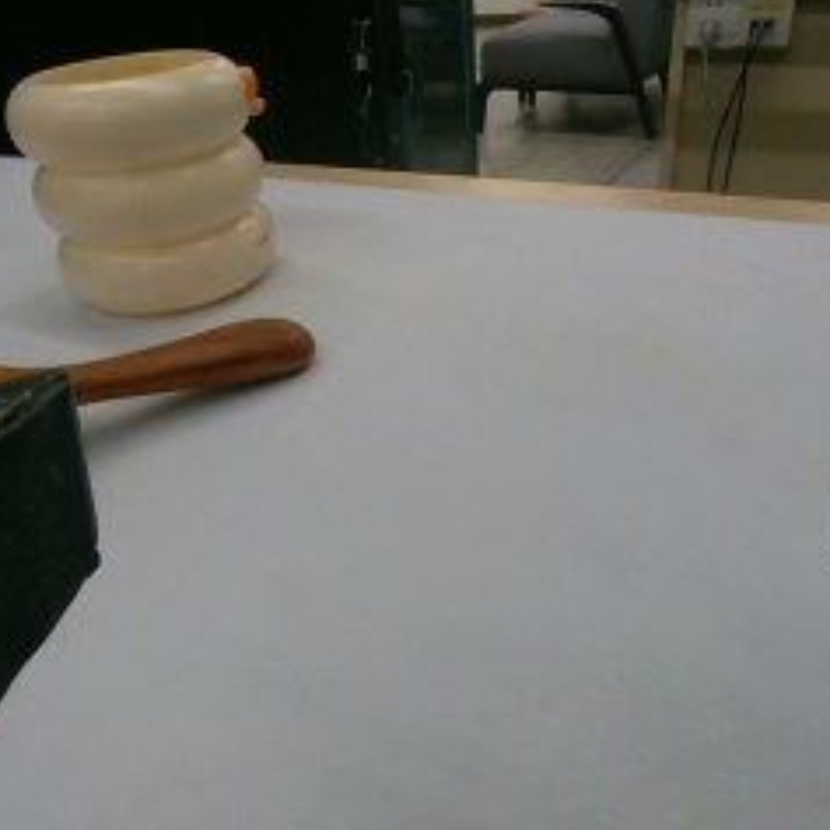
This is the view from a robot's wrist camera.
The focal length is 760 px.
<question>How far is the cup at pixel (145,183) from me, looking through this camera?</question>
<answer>Roughly 31.4 cm.</answer>
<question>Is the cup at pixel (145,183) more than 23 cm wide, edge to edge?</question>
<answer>No.</answer>
